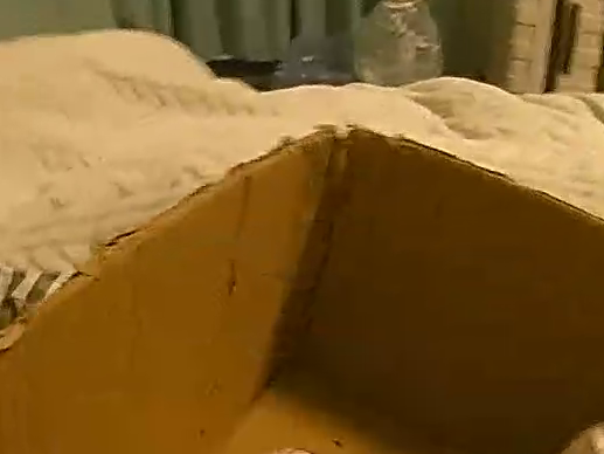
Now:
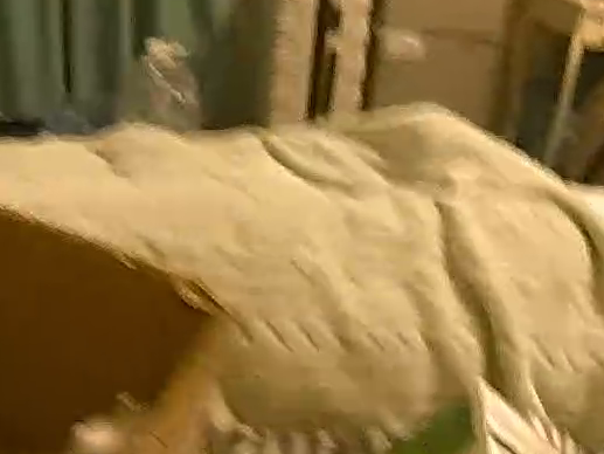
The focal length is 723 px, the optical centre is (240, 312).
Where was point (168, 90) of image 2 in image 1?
[413, 39]
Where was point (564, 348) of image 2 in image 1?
out of view
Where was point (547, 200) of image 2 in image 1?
out of view
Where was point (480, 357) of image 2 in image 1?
out of view
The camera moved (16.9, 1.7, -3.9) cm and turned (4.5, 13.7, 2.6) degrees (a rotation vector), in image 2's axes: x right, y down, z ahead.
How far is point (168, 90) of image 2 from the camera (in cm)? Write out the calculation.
In image 1: (413, 39)
Lens distortion: too large to triangulate
Depth by eye ≈ 191.5 cm
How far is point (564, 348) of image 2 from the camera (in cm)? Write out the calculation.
In image 1: out of view, so can't triangulate
Depth by eye ≈ 48.0 cm
